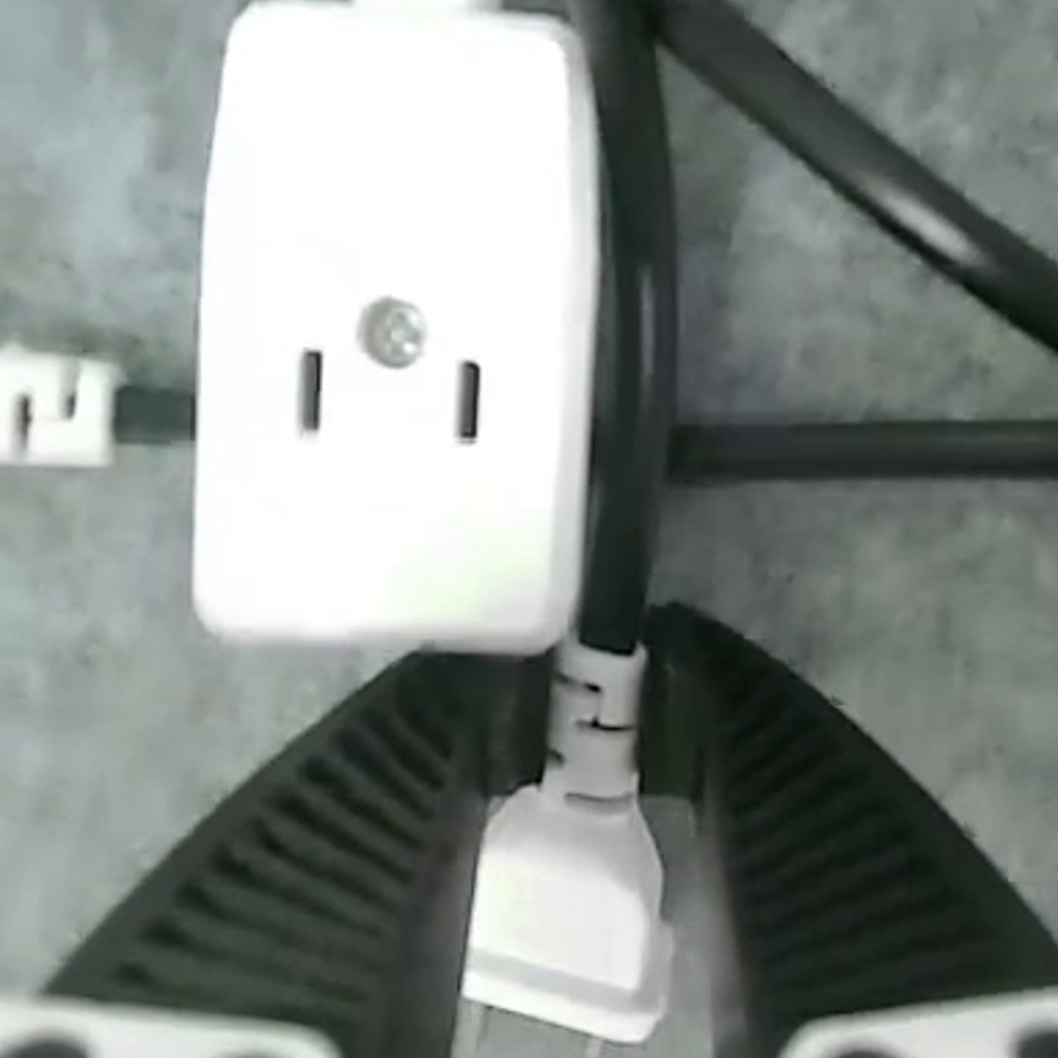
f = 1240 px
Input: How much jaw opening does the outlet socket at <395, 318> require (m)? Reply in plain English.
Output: The outlet socket at <395, 318> has a width of 0.030 m.
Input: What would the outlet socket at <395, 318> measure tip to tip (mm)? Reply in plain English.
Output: The span of the outlet socket at <395, 318> along its longest direction is 49 mm.
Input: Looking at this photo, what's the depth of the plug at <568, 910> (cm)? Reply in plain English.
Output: The camera is separated from the plug at <568, 910> by 12.1 cm.
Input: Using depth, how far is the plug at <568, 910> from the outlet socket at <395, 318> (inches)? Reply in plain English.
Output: The Euclidean distance from the plug at <568, 910> to the outlet socket at <395, 318> measures 2.4 in.
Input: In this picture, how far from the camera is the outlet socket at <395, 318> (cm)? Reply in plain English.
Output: The estimated depth of the outlet socket at <395, 318> from the camera is 9.6 cm.
